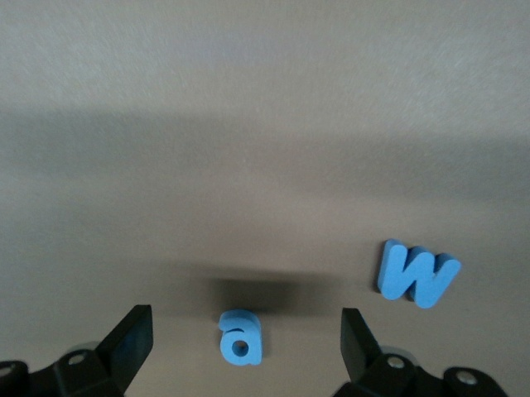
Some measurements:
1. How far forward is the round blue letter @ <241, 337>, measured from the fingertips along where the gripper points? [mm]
Approximately 17 millimeters.
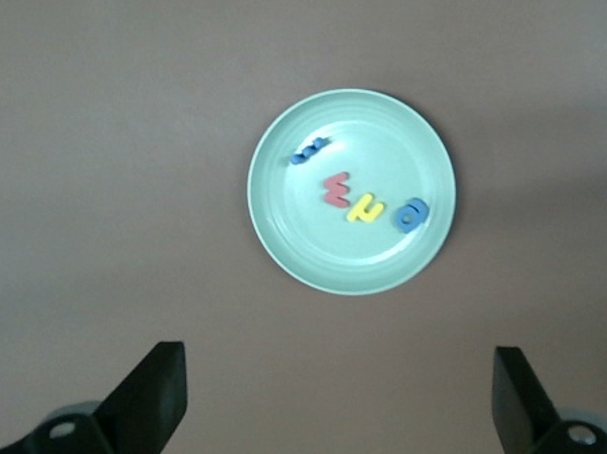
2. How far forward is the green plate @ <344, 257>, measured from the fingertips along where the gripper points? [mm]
Approximately 360 millimeters.
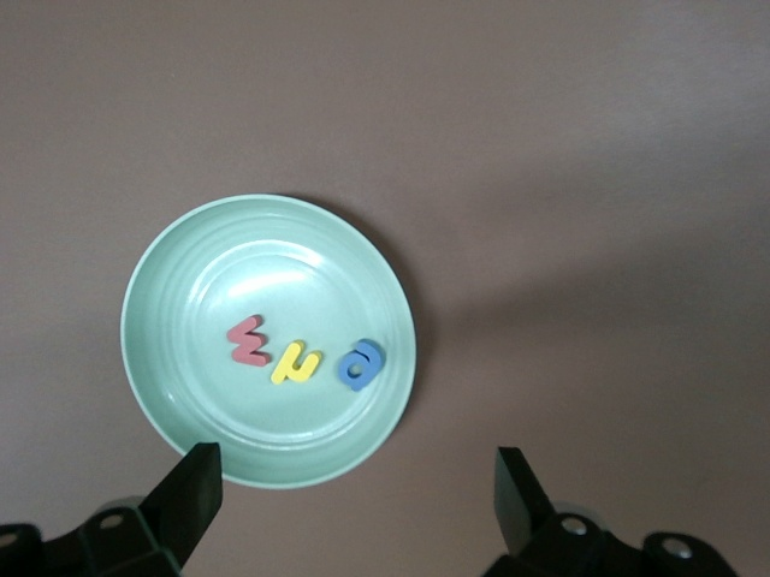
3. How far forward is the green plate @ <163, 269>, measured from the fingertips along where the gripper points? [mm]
Approximately 155 millimeters.
